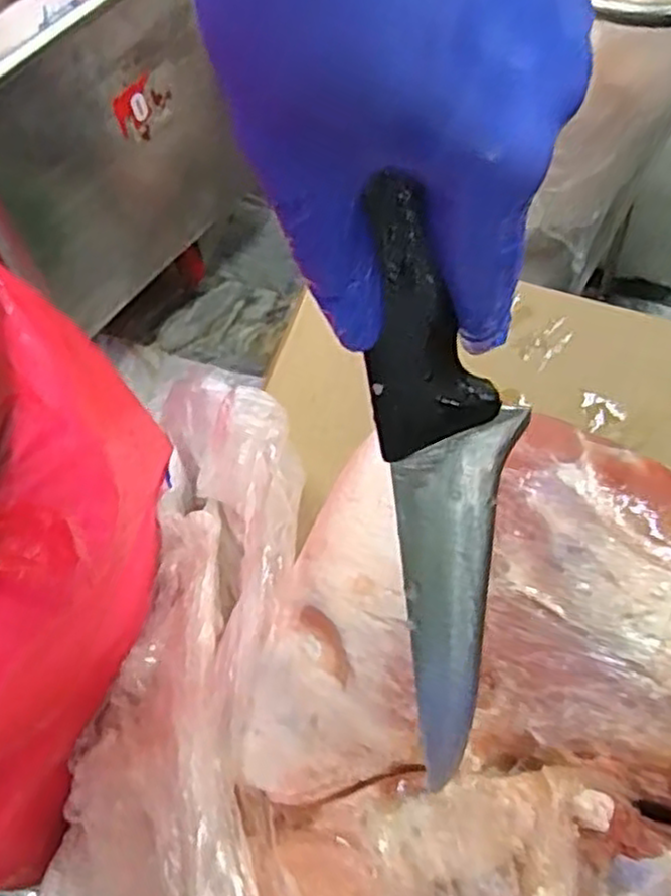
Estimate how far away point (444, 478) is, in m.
0.247
